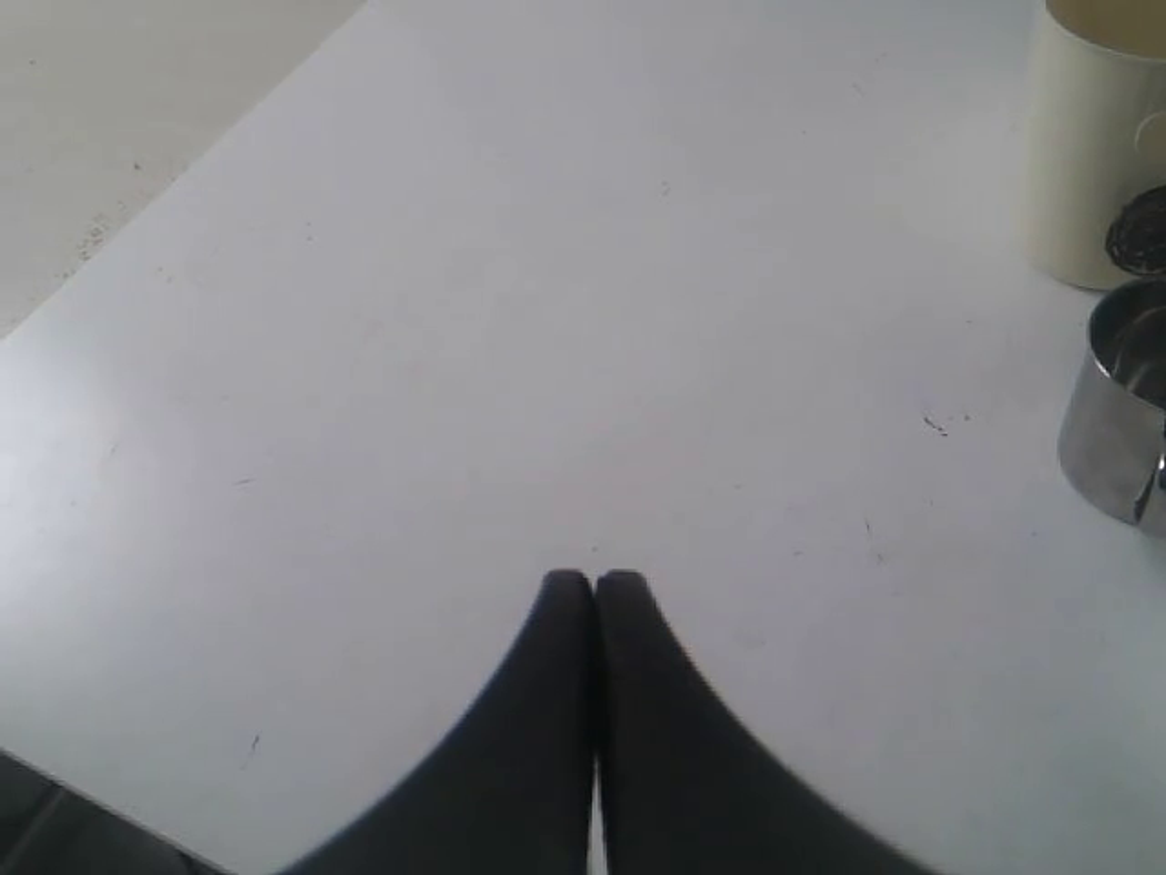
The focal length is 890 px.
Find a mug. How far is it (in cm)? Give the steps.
Location: (1115, 420)
Endpoints: (1112, 294), (1112, 514)
Size in the image = 514 - 294 = 220 px
Physical size ≈ 9.6 cm
Distance from the camera = focal length * physical size / size in the image = 890 * 9.6 / 220 = 38.8 cm
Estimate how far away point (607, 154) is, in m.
0.660
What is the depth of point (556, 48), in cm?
78.4
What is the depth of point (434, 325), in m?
0.557
